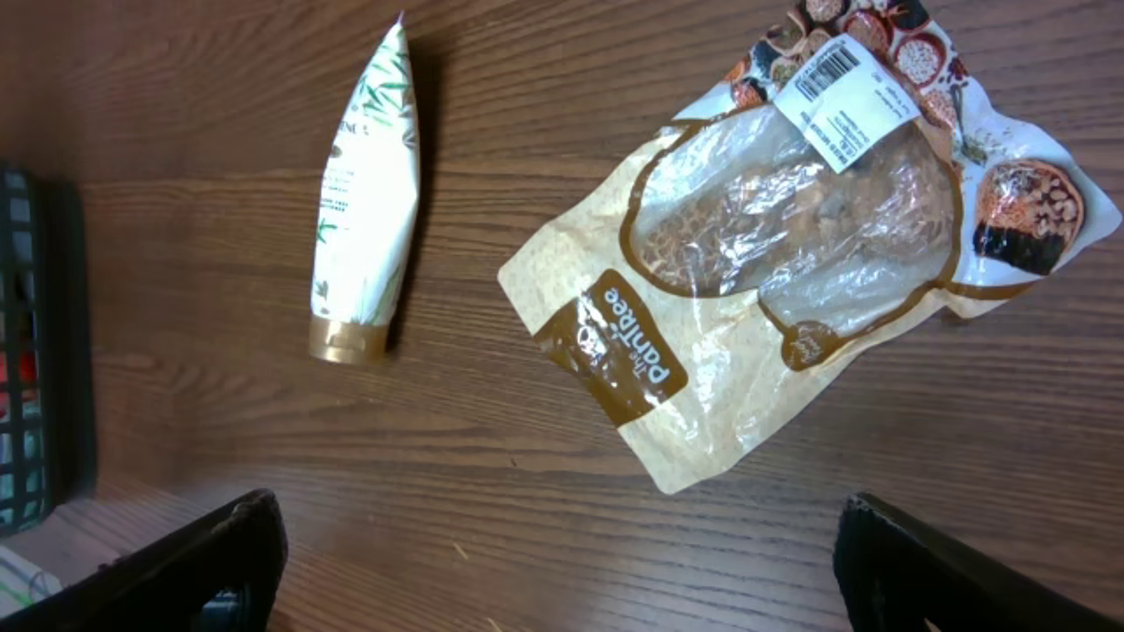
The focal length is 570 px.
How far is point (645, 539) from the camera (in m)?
0.31
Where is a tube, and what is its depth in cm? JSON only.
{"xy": [369, 190], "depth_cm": 34.4}
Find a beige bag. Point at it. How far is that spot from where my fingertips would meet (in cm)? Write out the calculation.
Where the fingertips would meet: at (555, 522), depth ≈ 9.5 cm
Beige bag: at (810, 218), depth ≈ 24.3 cm
Ahead = object depth − fingertip depth = 24.3 − 9.5 = 14.8 cm
Right of the fingertips ≈ 10.9 cm
Down from the fingertips ≈ -7.5 cm
Straight-line distance = √(ahead² + right² + down²) = √(14.8² + 10.9² + (-7.5)²) = 19.9 cm
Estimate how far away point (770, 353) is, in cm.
25.2
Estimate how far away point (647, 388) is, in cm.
28.3
